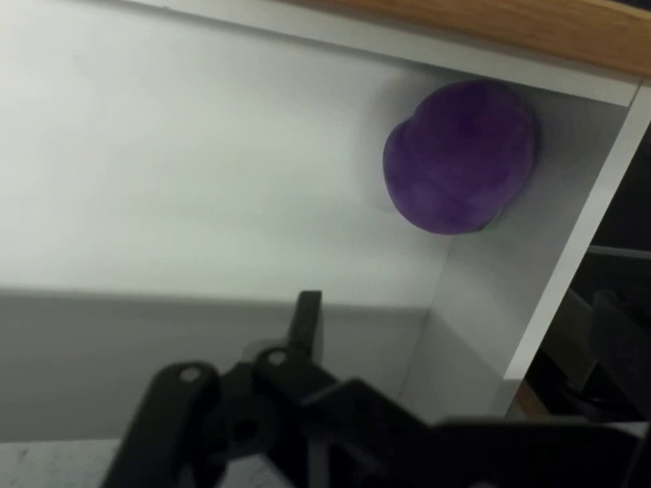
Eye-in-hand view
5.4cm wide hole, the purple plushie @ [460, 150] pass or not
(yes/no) No.
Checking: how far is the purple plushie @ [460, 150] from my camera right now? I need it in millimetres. Approx. 230mm.
